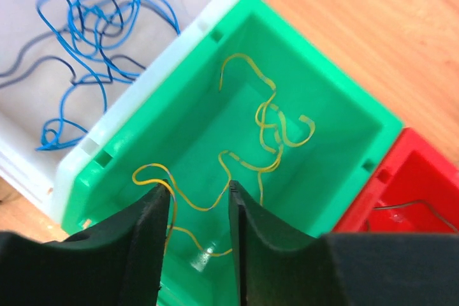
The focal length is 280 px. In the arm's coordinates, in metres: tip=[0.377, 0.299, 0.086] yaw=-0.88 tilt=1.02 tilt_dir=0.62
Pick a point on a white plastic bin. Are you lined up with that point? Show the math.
White plastic bin: pixel (0, 117)
Spot straight below the gripper: (193, 188)
Offset right in the image: about -0.136 m
Offset up in the image: about 0.049 m
Image right, in the arm's axes = (cos(yaw), sin(yaw)) = (cos(-0.88), sin(-0.88)) = (0.637, -0.771)
Image up, in the arm's axes = (-sin(yaw), cos(yaw)) = (0.771, 0.637)
Move = offset right * image right + offset up * image up = -0.136 * (0.637, -0.771) + 0.049 * (0.771, 0.637) = (-0.049, 0.136) m
Target = tip + move = (0.377, 0.299) + (-0.049, 0.136) = (0.328, 0.435) m
Distance to move = sqrt((-0.049)^2 + 0.136^2) = 0.145 m
Lined up (within 0.02 m)? 0.145 >= 0.02, so no
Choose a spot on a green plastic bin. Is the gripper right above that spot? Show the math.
Green plastic bin: pixel (194, 121)
Spot straight below the gripper: (193, 188)
Offset right in the image: about 0.000 m
Offset up in the image: about 0.053 m
Image right, in the arm's axes = (cos(yaw), sin(yaw)) = (cos(-0.88), sin(-0.88)) = (0.637, -0.771)
Image up, in the arm's axes = (-sin(yaw), cos(yaw)) = (0.771, 0.637)
Move = offset right * image right + offset up * image up = 0.000 * (0.637, -0.771) + 0.053 * (0.771, 0.637) = (0.041, 0.034) m
Target = tip + move = (0.377, 0.299) + (0.041, 0.034) = (0.418, 0.333) m
Distance to move = sqrt(0.041^2 + 0.034^2) = 0.053 m
Lined up (within 0.02 m)? 0.053 >= 0.02, so no
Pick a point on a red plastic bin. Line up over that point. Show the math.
Red plastic bin: pixel (415, 175)
Spot straight below the gripper: (193, 188)
Offset right in the image: about 0.136 m
Offset up in the image: about 0.008 m
Image right, in the arm's axes = (cos(yaw), sin(yaw)) = (cos(-0.88), sin(-0.88)) = (0.637, -0.771)
Image up, in the arm's axes = (-sin(yaw), cos(yaw)) = (0.771, 0.637)
Move = offset right * image right + offset up * image up = 0.136 * (0.637, -0.771) + 0.008 * (0.771, 0.637) = (0.093, -0.100) m
Target = tip + move = (0.377, 0.299) + (0.093, -0.100) = (0.470, 0.199) m
Distance to move = sqrt(0.093^2 + (-0.100)^2) = 0.137 m
Lined up before moving (within 0.02 m)? 0.137 >= 0.02, so no
